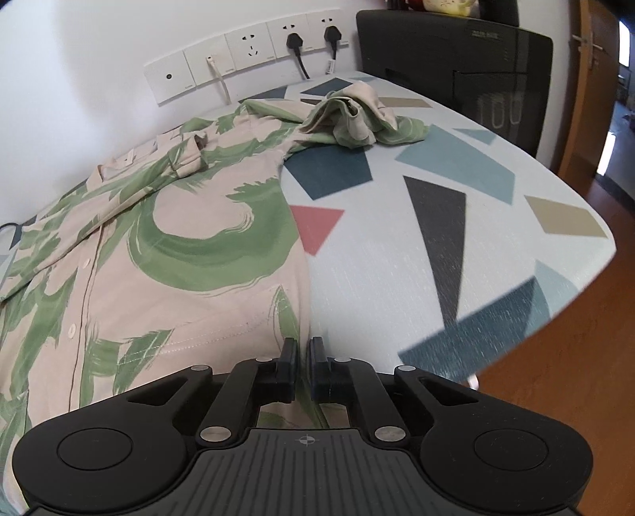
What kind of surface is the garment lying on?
It is lying on a white tabletop with a curved edge and a pattern of coloured geometric shapes.
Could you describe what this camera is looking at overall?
A black two-fingered gripper reaches in from the bottom edge, over a beige shirt with green brushstroke-like patterns. The shirt is spread on a table with a colourful geometric design, and behind it are a black box-like appliance and a row of wall sockets. A wooden door and a reddish-brown floor can be seen on the right.
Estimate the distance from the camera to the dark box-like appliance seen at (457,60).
298 millimetres
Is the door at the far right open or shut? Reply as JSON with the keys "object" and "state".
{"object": "door", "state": "open"}
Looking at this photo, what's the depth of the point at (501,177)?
234 millimetres
